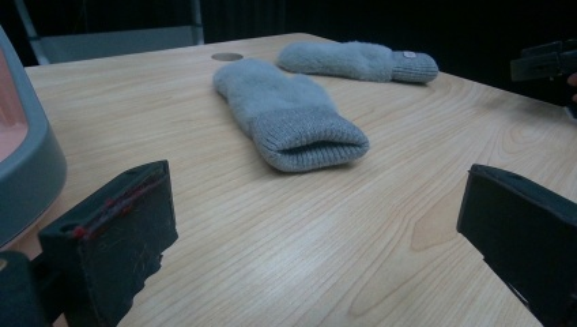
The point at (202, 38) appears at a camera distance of 145 cm.
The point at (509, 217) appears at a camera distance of 7 cm.
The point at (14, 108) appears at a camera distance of 24 cm.
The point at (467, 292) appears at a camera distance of 15 cm.
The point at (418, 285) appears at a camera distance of 15 cm.
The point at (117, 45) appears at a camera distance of 140 cm.
